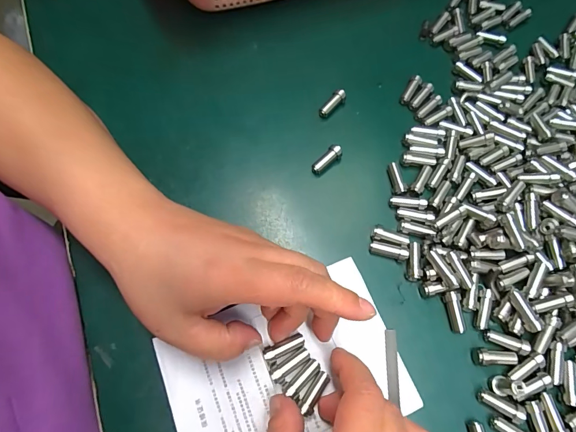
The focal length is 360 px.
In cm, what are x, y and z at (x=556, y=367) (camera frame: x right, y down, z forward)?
(17.3, 9.7, 21.9)

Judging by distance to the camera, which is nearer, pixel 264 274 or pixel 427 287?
pixel 264 274

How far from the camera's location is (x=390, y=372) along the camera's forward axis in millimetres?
225

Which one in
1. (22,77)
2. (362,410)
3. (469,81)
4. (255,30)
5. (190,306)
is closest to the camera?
(362,410)

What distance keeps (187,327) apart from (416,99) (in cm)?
24.8

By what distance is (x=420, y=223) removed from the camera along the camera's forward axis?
0.258 metres

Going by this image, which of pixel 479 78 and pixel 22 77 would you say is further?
pixel 479 78

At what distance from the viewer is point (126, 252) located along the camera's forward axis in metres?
0.199

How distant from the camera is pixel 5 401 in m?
0.194

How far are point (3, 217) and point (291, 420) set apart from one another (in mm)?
209

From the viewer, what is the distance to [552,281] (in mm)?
231

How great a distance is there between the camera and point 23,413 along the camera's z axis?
198 millimetres

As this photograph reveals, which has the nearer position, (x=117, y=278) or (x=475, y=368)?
(x=117, y=278)

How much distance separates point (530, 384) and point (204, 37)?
38.1cm

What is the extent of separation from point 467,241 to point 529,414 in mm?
112

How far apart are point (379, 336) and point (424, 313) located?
0.037 m

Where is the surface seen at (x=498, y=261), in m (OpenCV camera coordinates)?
(0.151, 0.033, 0.247)

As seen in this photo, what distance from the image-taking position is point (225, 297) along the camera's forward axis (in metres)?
0.184

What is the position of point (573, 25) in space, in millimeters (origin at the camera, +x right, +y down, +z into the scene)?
(274, -182, 324)

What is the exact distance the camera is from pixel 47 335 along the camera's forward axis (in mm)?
220

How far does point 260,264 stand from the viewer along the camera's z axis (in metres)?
0.186

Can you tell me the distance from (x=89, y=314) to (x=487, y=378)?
26.1 cm

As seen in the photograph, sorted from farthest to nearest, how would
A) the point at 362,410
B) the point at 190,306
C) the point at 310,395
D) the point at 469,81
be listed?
the point at 469,81
the point at 310,395
the point at 190,306
the point at 362,410
